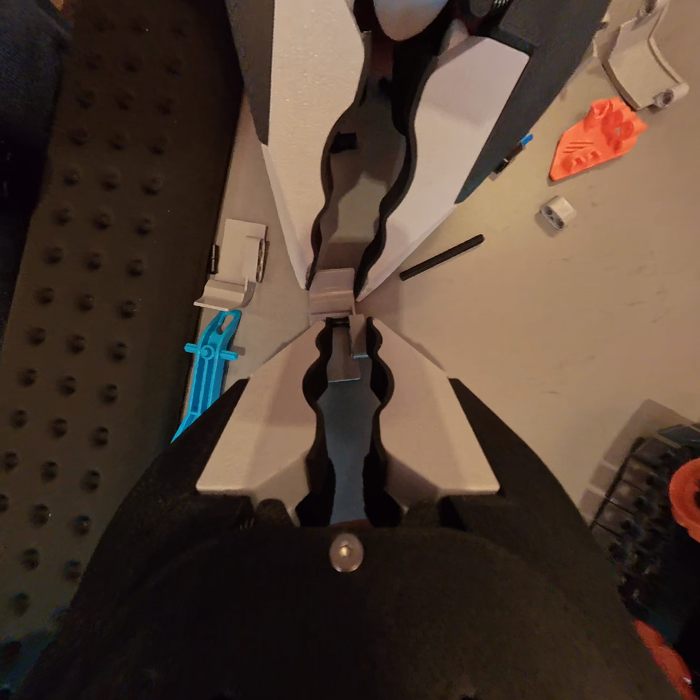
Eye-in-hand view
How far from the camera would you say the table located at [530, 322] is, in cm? 15.2 centimetres
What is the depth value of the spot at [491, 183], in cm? 15.7 centimetres
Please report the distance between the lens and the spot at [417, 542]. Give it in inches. 2.0 inches
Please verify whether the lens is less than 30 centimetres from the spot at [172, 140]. Yes
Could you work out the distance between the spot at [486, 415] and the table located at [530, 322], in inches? 3.8 inches
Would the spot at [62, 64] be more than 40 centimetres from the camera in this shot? No
